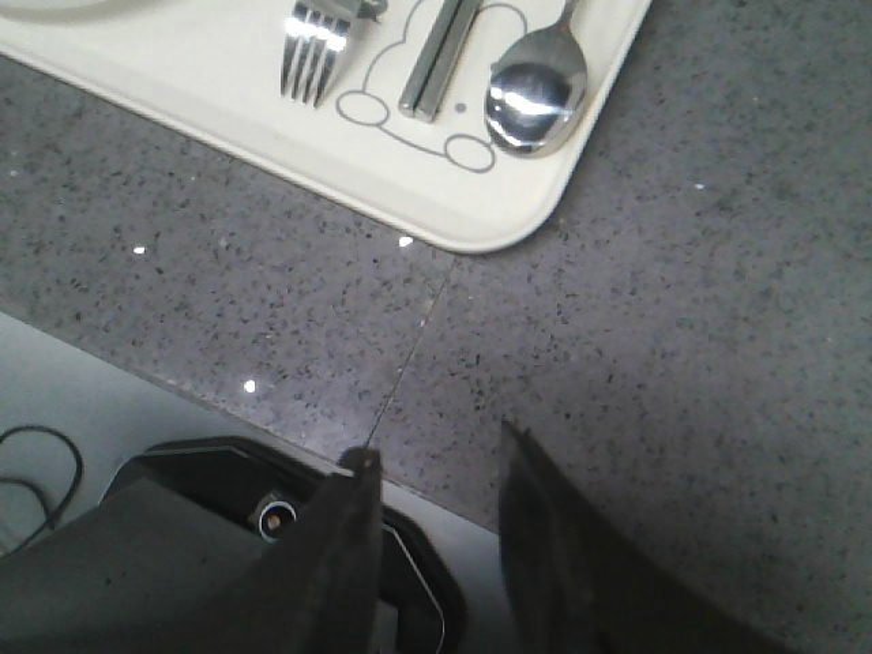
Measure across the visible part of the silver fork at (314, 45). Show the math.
Physical size ≈ 2.3 cm
Edge pixels: (286, 34), (338, 54)
Apparent size = √((338 - 286)² + (54 - 34)²) = 56 px
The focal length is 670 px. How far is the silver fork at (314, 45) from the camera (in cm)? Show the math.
Distance from the camera = focal length × physical size / apparent size = 670 × 2.3 / 56 = 27.5 cm
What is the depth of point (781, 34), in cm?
26.7
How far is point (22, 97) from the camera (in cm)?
27.8
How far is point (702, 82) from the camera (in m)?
0.264
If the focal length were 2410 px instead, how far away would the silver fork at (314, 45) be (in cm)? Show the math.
Distance from the camera = focal length × physical size / apparent size = 2410 × 2.3 / 56 = 99.0 cm
